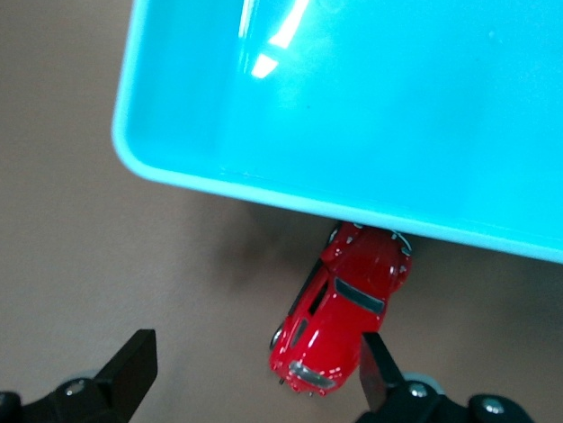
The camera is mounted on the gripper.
What depth would a depth sensor at the camera report for the surface at (406,240), in millimeters? Answer: 210 millimetres
Please tell me the depth of the surface at (9,183) as seen from the camera. [millimeters] Answer: 209 millimetres
Relative to the camera, is the surface at (179,59) farther off than the surface at (508,82)? Write 1 for yes and 0 for no. Answer: 0
Straight-line distance, the surface at (70,209) to the surface at (9,183), in millimeters? Answer: 39 millimetres
What's the distance from my viewpoint to the surface at (70,209), in millimeters? Answer: 210 millimetres
Range to the surface at (160,396), in millimeters? Answer: 215 millimetres
